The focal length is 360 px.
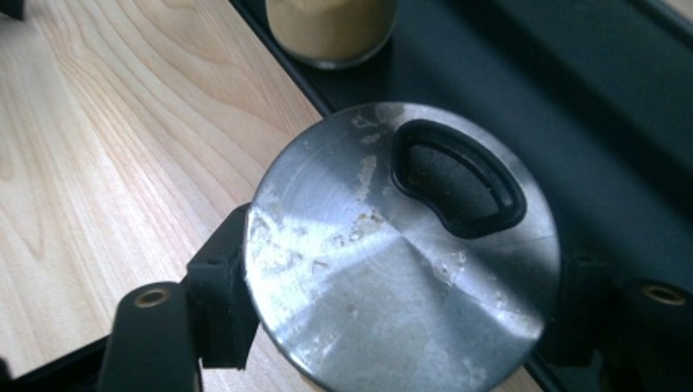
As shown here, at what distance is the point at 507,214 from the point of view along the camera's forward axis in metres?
0.070

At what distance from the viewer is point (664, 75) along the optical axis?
22.7 centimetres

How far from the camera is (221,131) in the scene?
0.218 meters

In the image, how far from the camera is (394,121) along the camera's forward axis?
8.0 cm

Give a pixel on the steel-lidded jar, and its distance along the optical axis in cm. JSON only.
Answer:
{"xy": [404, 252], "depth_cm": 7.0}

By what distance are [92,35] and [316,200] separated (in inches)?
10.32

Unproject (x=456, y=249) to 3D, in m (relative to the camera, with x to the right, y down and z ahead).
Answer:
(0.022, 0.011, 0.070)

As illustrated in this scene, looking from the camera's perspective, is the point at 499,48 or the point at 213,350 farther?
the point at 499,48

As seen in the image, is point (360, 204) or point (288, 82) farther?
point (288, 82)

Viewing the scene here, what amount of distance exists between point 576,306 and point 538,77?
197 mm

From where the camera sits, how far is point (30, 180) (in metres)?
0.206

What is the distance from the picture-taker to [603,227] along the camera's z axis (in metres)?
0.194

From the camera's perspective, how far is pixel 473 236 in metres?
0.070

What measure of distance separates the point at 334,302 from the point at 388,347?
12mm

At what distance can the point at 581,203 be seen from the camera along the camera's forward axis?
0.650ft

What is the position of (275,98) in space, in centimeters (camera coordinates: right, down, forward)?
(-4.5, -6.2, 22.5)

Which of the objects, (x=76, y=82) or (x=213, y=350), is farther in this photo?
(x=76, y=82)

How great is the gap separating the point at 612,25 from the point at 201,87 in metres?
0.280
